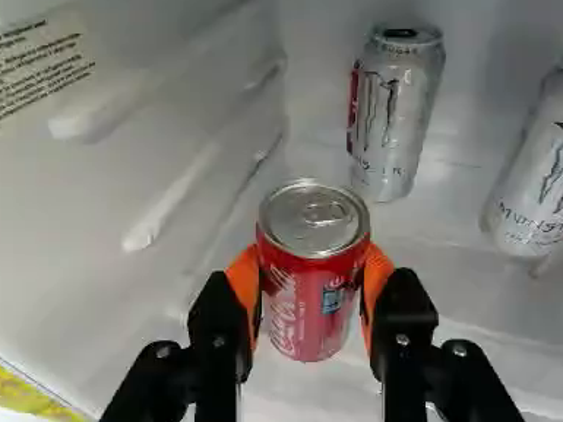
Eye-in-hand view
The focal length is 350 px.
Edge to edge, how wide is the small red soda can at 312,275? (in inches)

1.8 inches

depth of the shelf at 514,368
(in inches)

14.9 inches

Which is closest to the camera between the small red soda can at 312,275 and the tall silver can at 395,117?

the small red soda can

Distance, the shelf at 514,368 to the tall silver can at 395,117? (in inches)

12.3 inches

